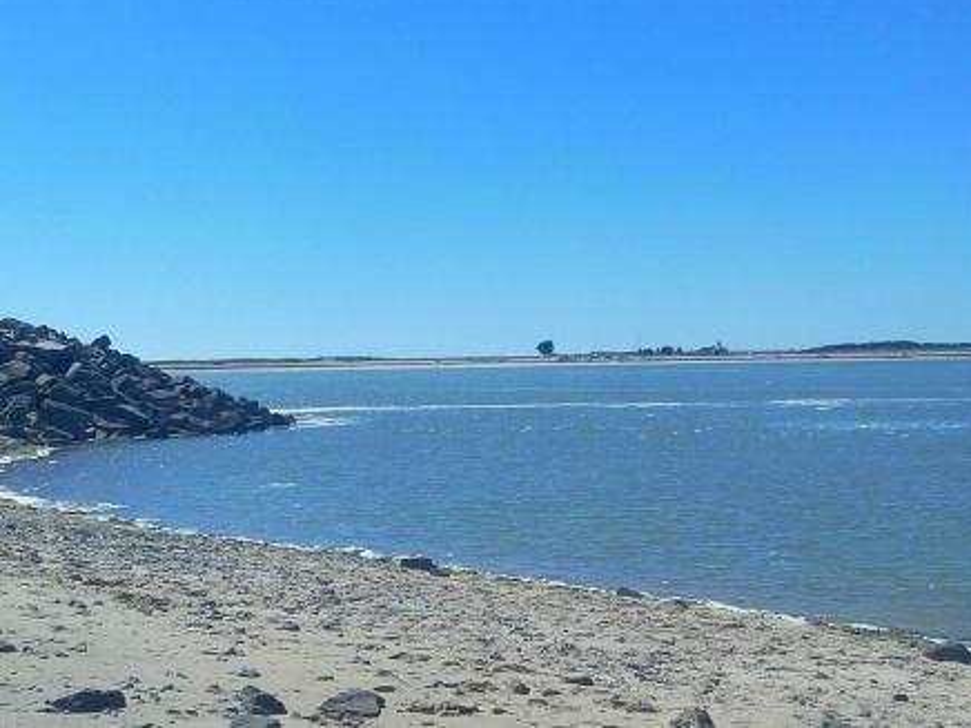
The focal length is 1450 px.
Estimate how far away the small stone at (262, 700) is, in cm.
975.8
